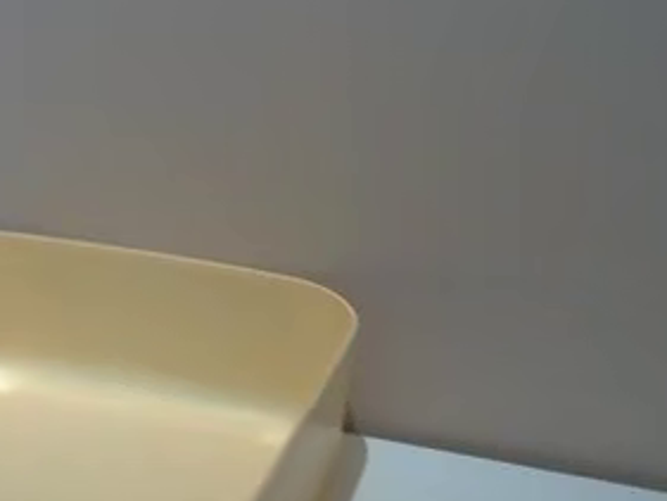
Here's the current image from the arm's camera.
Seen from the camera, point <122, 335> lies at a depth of 50.2 cm.
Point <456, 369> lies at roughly 46.4 cm from the camera.
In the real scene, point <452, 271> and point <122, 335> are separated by 18.0 cm, point to point.
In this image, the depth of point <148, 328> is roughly 49.7 cm.
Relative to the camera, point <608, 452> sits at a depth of 45.4 cm.
